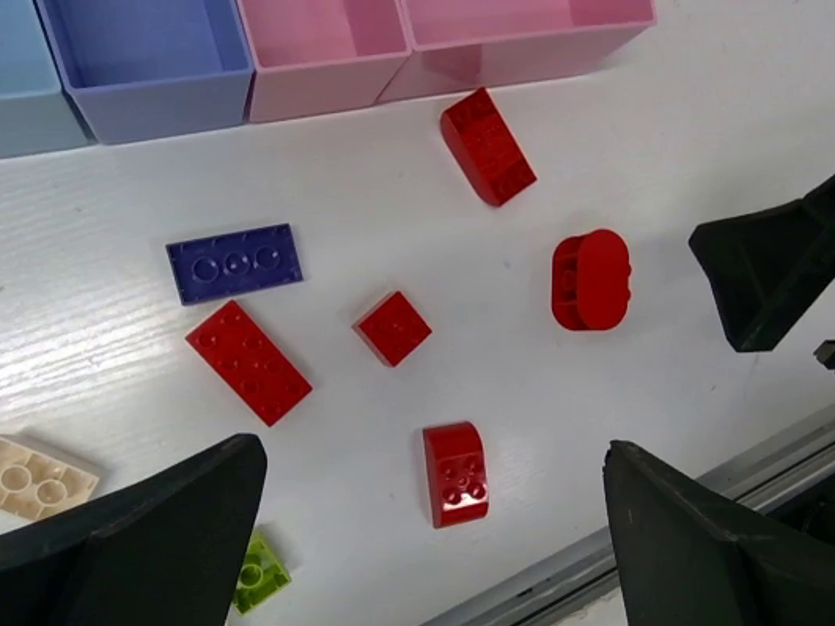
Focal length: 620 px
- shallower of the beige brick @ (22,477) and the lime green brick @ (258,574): The beige brick
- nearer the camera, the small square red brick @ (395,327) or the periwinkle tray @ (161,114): The periwinkle tray
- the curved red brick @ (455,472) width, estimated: 0.035 m
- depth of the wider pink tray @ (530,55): 0.342 m
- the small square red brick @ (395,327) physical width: 0.033 m
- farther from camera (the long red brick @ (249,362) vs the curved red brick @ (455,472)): The curved red brick
